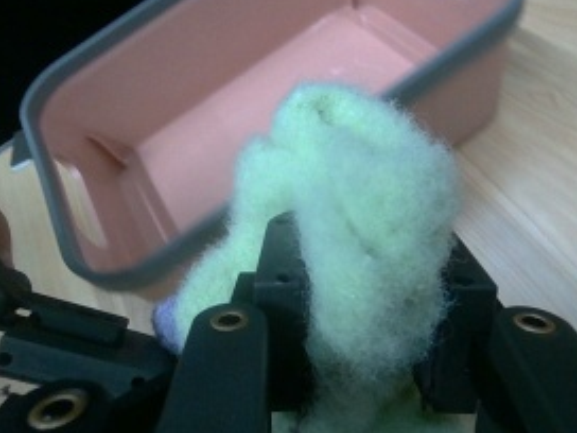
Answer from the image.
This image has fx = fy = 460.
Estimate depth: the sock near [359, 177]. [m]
About 0.075 metres.
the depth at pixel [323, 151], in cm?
About 8.1 centimetres.
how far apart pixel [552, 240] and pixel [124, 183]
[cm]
About 29.3 centimetres.
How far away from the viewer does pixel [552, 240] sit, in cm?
About 23.8 centimetres.
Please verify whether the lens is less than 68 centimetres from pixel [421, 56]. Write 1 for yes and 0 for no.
1
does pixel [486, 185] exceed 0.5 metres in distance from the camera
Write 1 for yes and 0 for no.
0
